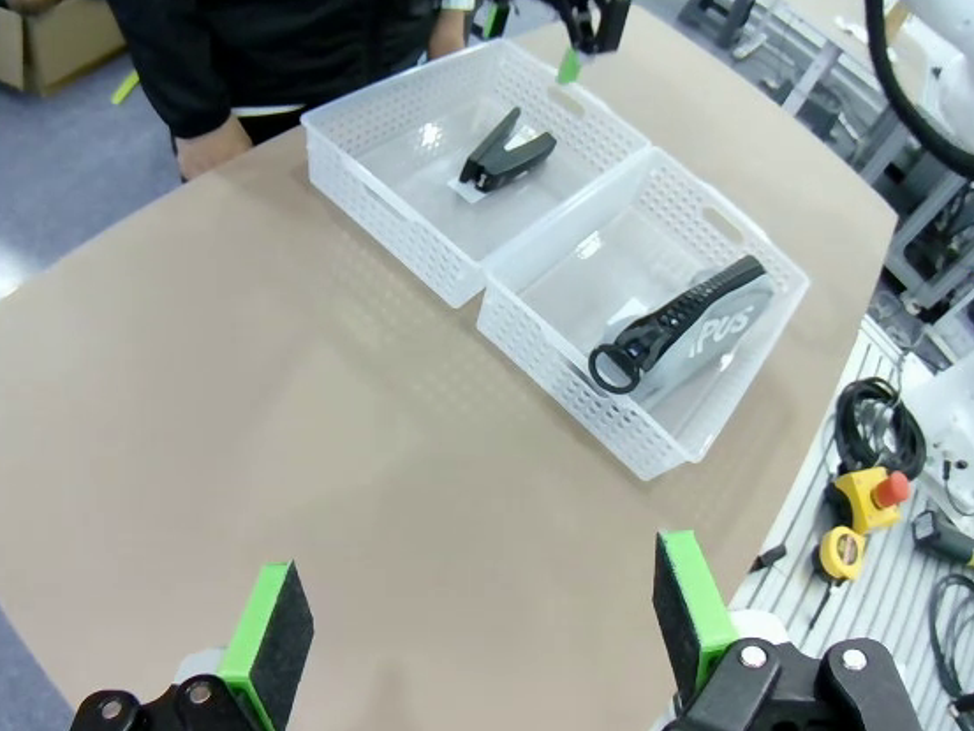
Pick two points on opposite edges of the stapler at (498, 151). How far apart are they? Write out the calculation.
Physical size: about 5.2 cm
Opposite edges: (484, 138), (522, 173)
Apparent size = sqrt((522 - 484)^2 + (173 - 138)^2) = 52 px
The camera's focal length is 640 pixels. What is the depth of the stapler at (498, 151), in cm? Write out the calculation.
Depth = focal length * physical size / apparent size = 640 * 5.2 / 52 = 64.0 cm
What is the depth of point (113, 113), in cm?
182.6
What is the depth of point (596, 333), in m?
0.561
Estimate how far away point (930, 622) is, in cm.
63.1
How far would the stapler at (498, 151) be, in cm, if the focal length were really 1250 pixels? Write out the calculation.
Depth = focal length * physical size / apparent size = 1250 * 5.2 / 52 = 125.0 cm
